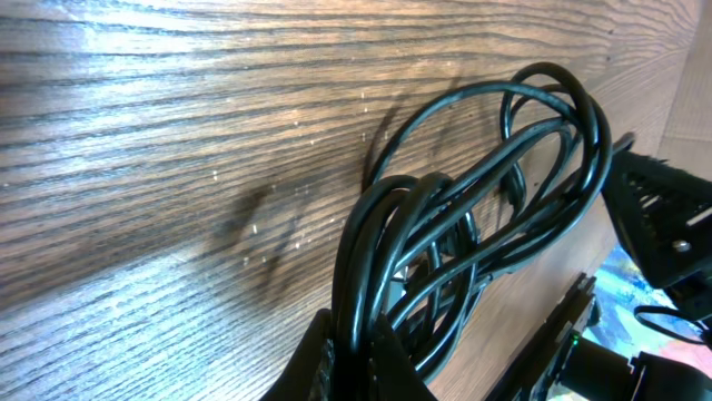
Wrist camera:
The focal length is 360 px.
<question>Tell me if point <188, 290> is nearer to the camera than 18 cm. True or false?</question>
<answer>True</answer>
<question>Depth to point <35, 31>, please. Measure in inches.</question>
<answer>Point <35, 31> sits about 2.7 in away.</answer>
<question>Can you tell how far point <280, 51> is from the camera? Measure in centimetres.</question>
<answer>About 10.6 cm.</answer>
